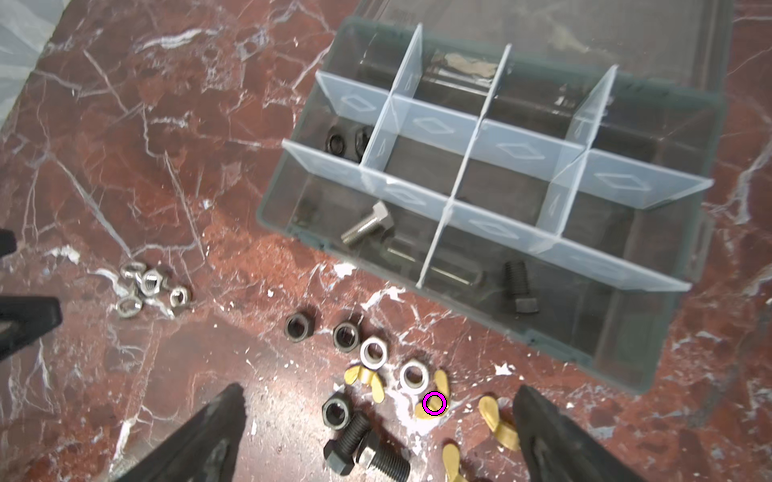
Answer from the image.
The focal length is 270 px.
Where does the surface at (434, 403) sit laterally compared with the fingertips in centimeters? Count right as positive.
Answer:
4.8
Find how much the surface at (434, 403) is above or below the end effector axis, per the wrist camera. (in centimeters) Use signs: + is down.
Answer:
11.5
